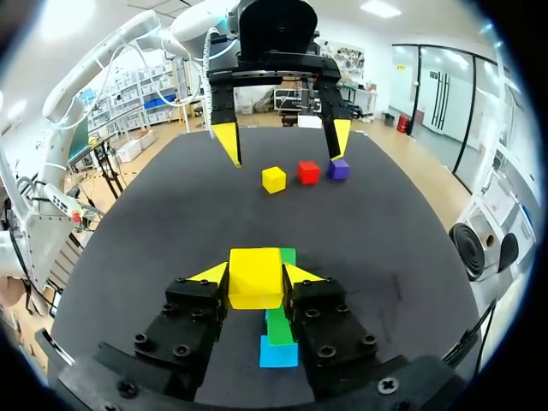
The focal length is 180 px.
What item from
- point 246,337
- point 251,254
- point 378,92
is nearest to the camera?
point 251,254

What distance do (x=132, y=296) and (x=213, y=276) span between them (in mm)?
176

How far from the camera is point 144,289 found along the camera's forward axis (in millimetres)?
168

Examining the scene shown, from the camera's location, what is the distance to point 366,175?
344 millimetres

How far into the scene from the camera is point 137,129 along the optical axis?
375.8 centimetres

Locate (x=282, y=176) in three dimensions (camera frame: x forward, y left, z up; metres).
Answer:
(0.297, -0.033, 0.037)

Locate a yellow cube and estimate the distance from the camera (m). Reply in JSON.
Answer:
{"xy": [254, 290], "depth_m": 0.084}

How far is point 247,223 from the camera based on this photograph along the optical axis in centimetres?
25.5

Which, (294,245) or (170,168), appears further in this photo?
(170,168)

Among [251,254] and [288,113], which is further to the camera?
[288,113]

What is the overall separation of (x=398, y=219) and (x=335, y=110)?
22.2 centimetres

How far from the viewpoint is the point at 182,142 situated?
0.51 metres

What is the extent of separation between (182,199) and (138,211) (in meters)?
0.09

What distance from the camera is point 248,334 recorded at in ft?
0.46

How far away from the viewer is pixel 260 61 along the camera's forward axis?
0.470 feet

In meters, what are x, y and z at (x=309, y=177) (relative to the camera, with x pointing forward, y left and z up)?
(0.319, -0.086, 0.039)

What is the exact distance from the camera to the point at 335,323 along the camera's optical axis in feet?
0.17

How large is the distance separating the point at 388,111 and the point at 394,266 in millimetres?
5303
